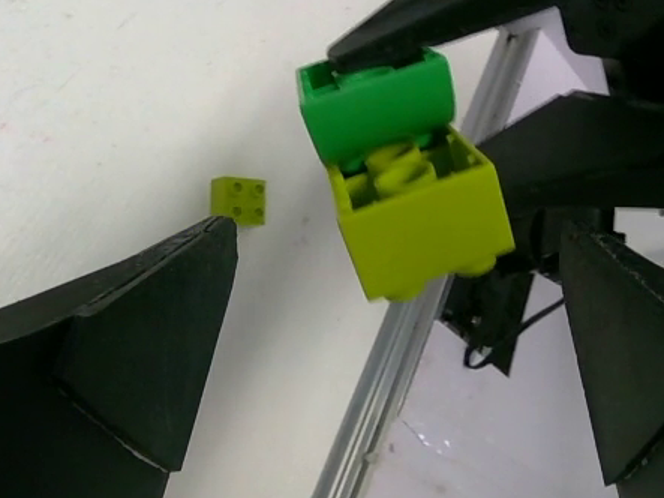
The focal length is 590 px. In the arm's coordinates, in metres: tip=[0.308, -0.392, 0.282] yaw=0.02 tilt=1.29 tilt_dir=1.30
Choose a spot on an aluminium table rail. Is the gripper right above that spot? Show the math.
Aluminium table rail: pixel (397, 354)
Spot straight below the gripper: (80, 288)
Gap right in the image ≈ 0.248 m
Gap up in the image ≈ -0.039 m
Image right, in the arm's axes = (cos(yaw), sin(yaw)) = (cos(0.02), sin(0.02)) = (1.000, 0.020)
Image up, in the arm's axes = (-sin(yaw), cos(yaw)) = (-0.020, 1.000)
Move = gap right · image right + gap up · image up = 0.248 · (1.000, 0.020) + (-0.039) · (-0.020, 1.000) = (0.249, -0.034) m
New position = tip + move = (0.308, -0.392) + (0.249, -0.034) = (0.557, -0.426) m
Length of the move = √(0.249² + (-0.034)²) = 0.251 m
Lined up (within 0.02 m)? 0.251 ≥ 0.02, so no
